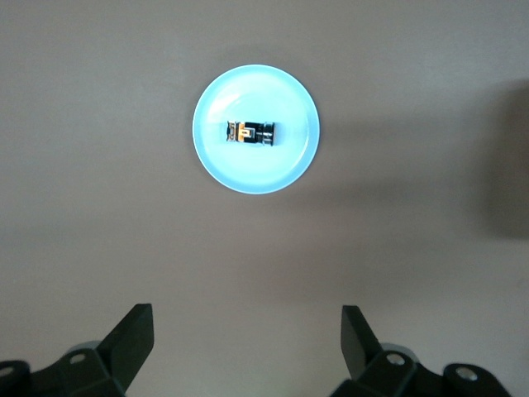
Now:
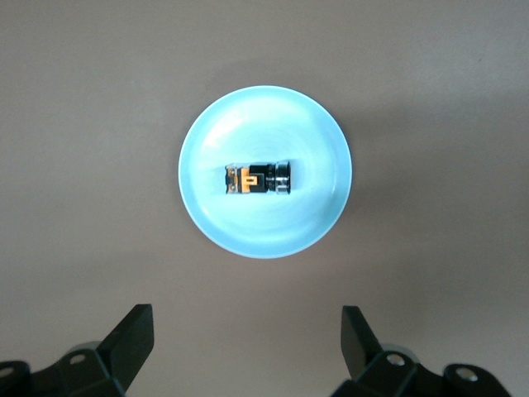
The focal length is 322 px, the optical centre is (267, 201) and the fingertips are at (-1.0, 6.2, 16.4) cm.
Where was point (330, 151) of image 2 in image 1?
[305, 119]
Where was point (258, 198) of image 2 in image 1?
[249, 146]
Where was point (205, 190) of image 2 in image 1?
[211, 139]
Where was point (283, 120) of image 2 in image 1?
[273, 92]
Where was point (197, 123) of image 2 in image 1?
[210, 88]
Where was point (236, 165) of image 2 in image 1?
[236, 121]
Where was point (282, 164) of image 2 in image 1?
[269, 123]
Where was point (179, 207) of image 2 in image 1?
[190, 150]
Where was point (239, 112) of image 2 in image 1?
[241, 83]
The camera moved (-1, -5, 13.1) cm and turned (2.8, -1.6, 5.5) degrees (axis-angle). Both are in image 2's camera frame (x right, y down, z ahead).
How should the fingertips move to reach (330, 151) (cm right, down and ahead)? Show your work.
Same point in image 1: (305, 119)
Lens distortion: small
With the camera's turn undone = (305, 119) rotated by (-2.8, 1.6, -5.5) degrees = (306, 132)
Shift in x = 306 - 330 = -24 px
Pixels from centre = 306 - 267 = 39 px
Depth = (focal length * move right - pixels from centre * move ahead) / shift = (322 * (-1) - 39 * 13.1) / (-24) = (-322 - 510.9) / (-24) = -832.9 / (-24) = 34.7 cm
Right of the camera = (x - centre x) * depth / focal length = (330 - 267) * 34.7 / 322 = 6.8 cm
Down from the camera = (y - centre y) * depth / focal length = (151 - 201) * 34.7 / 322 = -5.4 cm
From the fingertips = (right, down, depth) - fingertips = (6.8, -5.4, 34.7) - (-1.0, 6.2, 16.4) = (7.8, -11.6, 18.3) cm
Between the fingers? no
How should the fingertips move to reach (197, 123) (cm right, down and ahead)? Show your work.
Same point in image 1: (210, 88)
Lens distortion: small
With the camera's turn undone = (210, 88) rotated by (-2.8, 1.6, -5.5) degrees = (210, 111)
Shift in x = 210 - 197 = 13 px
Pixels from centre = 210 - 267 = -57 px
Depth = (focal length * move right - pixels from centre * move ahead) / shift = (322 * (-1) - (-57) * 13.1) / 13 = (-322 - (-746.7)) / 13 = 424.7 / 13 = 32.7 cm
Right of the camera = (x - centre x) * depth / focal length = (197 - 267) * 32.7 / 322 = -7.1 cm
Down from the camera = (y - centre y) * depth / focal length = (123 - 201) * 32.7 / 322 = -7.9 cm
From the fingertips = (right, down, depth) - fingertips = (-7.1, -7.9, 32.7) - (-1.0, 6.2, 16.4) = (-6.1, -14.1, 16.3) cm
Between the fingers? no
